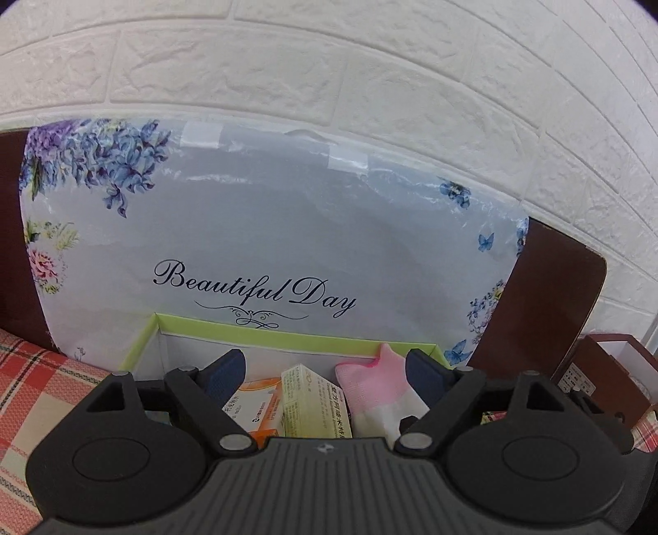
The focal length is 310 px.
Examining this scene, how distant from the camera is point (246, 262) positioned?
0.233 m

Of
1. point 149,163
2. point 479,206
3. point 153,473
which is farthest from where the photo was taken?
point 479,206

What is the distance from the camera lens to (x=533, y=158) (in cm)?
23.5

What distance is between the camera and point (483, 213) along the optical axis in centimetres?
23.4

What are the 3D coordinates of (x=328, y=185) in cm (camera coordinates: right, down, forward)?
(0.3, -6.6, 21.2)

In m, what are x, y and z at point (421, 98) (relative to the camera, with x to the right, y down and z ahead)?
(0.078, -0.145, 0.207)

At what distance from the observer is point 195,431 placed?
6.7cm

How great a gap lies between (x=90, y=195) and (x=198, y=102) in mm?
115

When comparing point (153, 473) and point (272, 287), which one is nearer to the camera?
point (153, 473)

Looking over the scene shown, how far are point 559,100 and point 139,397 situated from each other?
393 mm

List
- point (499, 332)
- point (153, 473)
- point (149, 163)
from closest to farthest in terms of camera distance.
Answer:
point (153, 473) → point (149, 163) → point (499, 332)

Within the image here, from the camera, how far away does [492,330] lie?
0.983 feet

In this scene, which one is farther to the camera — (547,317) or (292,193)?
(547,317)

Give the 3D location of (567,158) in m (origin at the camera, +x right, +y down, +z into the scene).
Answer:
(0.266, -0.131, 0.235)

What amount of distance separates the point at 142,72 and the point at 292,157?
0.149m

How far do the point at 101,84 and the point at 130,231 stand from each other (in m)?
0.137

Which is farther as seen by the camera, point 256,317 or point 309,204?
point 256,317

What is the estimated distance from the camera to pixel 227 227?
0.217 meters

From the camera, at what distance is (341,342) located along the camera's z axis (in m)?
0.276

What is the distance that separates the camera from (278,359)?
27.7 cm

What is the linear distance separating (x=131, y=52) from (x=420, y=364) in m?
0.299

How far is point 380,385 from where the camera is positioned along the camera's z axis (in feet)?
0.857

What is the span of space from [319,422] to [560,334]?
1.146 ft
